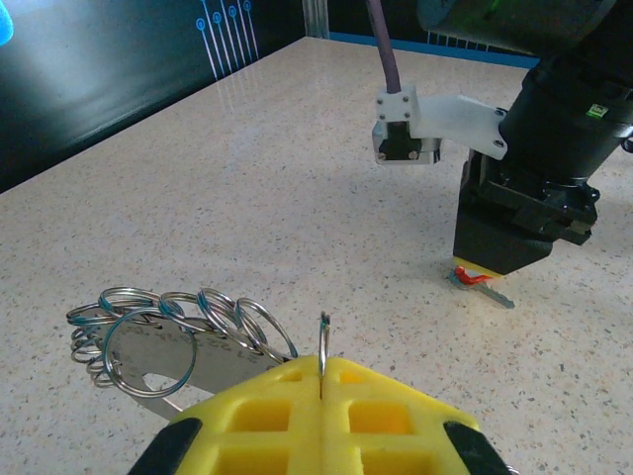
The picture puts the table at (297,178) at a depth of 17 inches.
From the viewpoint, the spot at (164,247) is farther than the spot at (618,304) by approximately 4 inches.
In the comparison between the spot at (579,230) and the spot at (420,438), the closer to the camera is the spot at (420,438).
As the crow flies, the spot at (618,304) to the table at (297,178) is 12 inches.
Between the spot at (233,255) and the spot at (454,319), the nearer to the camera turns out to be the spot at (454,319).
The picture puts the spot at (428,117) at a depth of 8 inches.
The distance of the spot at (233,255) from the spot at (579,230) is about 11 inches.
